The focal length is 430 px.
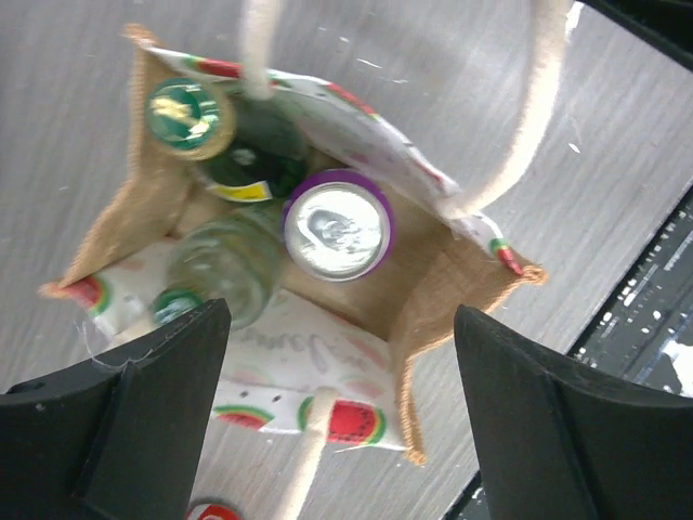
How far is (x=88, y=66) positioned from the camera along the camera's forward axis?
317 mm

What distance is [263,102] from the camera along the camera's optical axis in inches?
8.26

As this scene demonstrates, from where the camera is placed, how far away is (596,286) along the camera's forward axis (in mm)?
352

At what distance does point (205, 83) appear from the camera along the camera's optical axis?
0.148m

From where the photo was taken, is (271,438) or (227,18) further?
(271,438)

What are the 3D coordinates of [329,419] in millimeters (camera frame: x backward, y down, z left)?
(-224, 84, 9)

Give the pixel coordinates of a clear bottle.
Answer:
(222,265)

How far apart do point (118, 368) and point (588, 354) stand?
386 mm

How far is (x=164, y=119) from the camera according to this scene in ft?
0.471

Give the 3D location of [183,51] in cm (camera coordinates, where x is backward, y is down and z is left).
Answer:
(-31.4, -15.7, 12.2)

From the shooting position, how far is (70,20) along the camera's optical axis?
0.309 meters

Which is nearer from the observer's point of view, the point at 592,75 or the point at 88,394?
the point at 88,394

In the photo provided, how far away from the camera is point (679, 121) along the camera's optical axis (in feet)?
1.049

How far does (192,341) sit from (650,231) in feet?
1.212

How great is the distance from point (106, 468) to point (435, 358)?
0.324 m

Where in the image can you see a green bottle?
(233, 146)

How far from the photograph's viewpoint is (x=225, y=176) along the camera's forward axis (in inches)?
8.05

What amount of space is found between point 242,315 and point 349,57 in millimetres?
208

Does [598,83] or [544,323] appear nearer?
[598,83]
